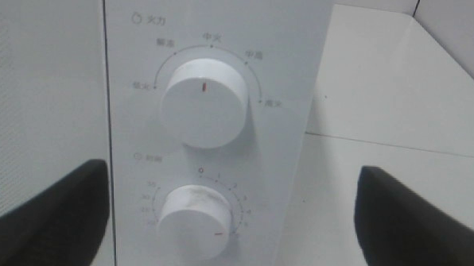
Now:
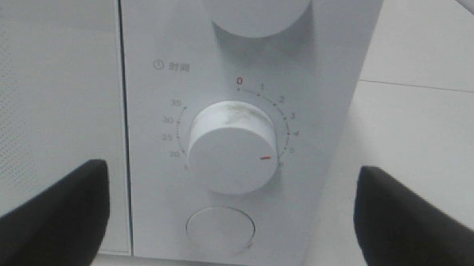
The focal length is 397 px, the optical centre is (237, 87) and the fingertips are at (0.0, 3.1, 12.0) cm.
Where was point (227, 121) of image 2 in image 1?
[187, 204]
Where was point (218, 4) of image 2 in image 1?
[177, 125]
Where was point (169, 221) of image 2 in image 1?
out of view
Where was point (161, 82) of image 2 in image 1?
[140, 168]
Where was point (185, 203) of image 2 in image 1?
[160, 262]
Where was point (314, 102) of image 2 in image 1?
[261, 188]
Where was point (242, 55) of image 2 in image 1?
[202, 153]
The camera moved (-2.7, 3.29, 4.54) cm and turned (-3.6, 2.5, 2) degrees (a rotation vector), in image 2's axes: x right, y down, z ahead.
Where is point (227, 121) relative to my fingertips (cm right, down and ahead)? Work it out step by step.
Same point in image 1: (187, 204)
Lens distortion: small
With the camera's turn undone = (187, 204) rotated by (3.6, -2.5, -2) degrees = (174, 180)
Parallax in y = 180 - 121 = 59 px
Pixels from centre = 180 - 87 = 93 px
Depth = (focal length × move down - pixels from centre × move ahead) / parallax = (397 × 3.29 - 93 × 4.54) / 59 = (1306.13 - 422.22) / 59 = 883.91 / 59 = 15.0 cm
Right of the camera = (x - centre x) × depth / focal length = (227 - 237) × 15.0 / 397 = -0.4 cm
Down from the camera = (y - centre y) × depth / focal length = (121 - 87) × 15.0 / 397 = 1.3 cm
Offset = (right, down, depth) - fingertips = (-0.4, 1.3, 15.0) - (0.0, 3.1, 12.0) = (-0.4, -1.8, 3.0) cm
Is that point where the fingertips would close? no
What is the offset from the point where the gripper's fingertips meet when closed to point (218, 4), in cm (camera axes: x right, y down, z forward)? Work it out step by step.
Same point in image 1: (177, 125)
Lens distortion: small
With the camera's turn undone = (177, 125) rotated by (3.6, -2.5, -2) degrees = (160, 103)
Parallax in y = 103 - 4 = 99 px
Pixels from centre = 103 - 87 = 16 px
Depth = (focal length × move down - pixels from centre × move ahead) / parallax = (397 × 3.29 - 16 × 4.54) / 99 = (1306.13 - 72.64) / 99 = 1233.49 / 99 = 12.5 cm
Right of the camera = (x - centre x) × depth / focal length = (218 - 237) × 12.5 / 397 = -0.6 cm
Down from the camera = (y - centre y) × depth / focal length = (4 - 87) × 12.5 / 397 = -2.6 cm
Offset = (right, down, depth) - fingertips = (-0.6, -2.6, 12.5) - (0.0, 3.1, 12.0) = (-0.6, -5.7, 0.5) cm
Is that point where the fingertips would close? no
